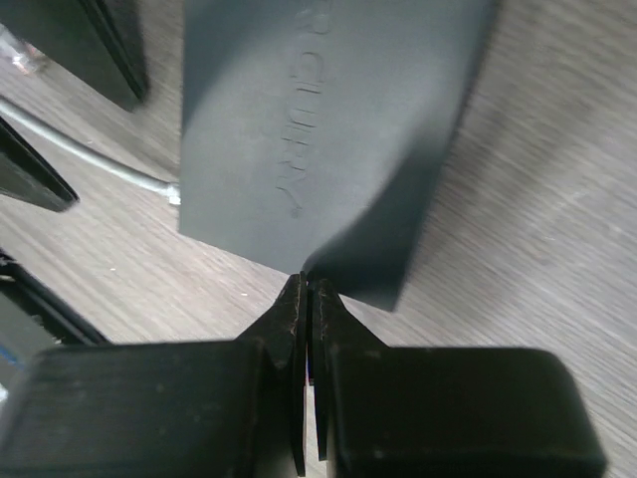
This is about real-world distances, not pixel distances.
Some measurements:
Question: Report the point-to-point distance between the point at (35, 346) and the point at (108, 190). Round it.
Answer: 17 cm

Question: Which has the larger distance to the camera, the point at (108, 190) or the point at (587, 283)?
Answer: The point at (108, 190)

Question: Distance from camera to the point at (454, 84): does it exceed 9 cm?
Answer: Yes

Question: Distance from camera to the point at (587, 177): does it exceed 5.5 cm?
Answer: Yes

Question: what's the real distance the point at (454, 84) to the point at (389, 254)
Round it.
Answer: 6 cm

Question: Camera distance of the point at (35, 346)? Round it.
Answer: 30 cm

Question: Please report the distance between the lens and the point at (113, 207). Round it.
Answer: 22 cm

